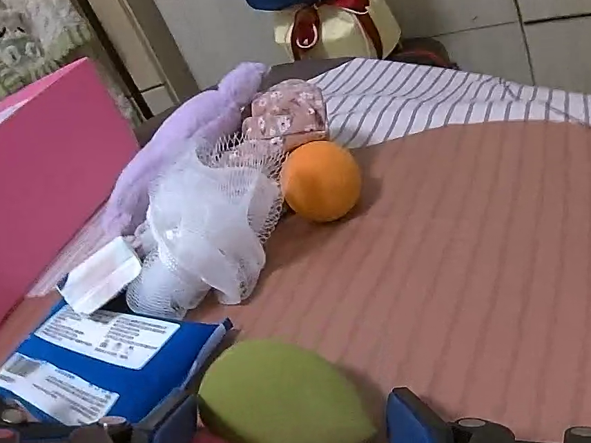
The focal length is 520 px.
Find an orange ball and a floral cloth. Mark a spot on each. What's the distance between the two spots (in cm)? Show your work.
Orange ball: at (323, 181), depth ≈ 24.1 cm
Floral cloth: at (289, 112), depth ≈ 25.0 cm
Offset across the image ≈ 4.1 cm
Depth offset = 25.0 - 24.1 = 0.9 cm
Total distance = √(offset across the image² + depth offset²) = √(4.1² + 0.9²) = 4.2 cm
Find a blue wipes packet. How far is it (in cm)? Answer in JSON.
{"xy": [103, 361], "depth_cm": 22.2}
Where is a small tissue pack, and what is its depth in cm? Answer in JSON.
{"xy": [99, 273], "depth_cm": 23.7}
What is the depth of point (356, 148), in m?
0.311
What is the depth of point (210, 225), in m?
0.219
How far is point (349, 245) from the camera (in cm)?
24.2
